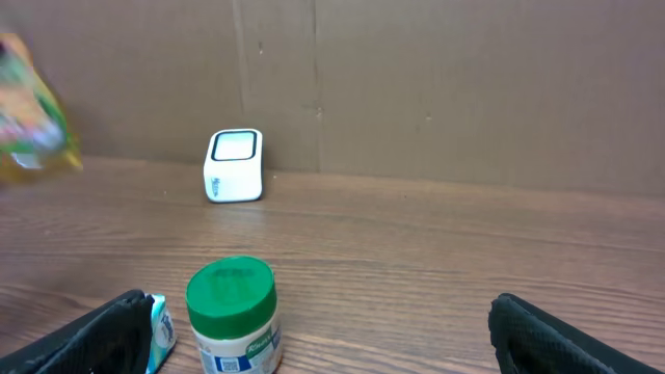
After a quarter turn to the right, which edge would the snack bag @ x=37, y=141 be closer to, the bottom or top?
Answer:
top
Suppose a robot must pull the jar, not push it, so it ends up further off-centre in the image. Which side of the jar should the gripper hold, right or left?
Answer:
left
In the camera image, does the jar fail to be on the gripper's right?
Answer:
yes
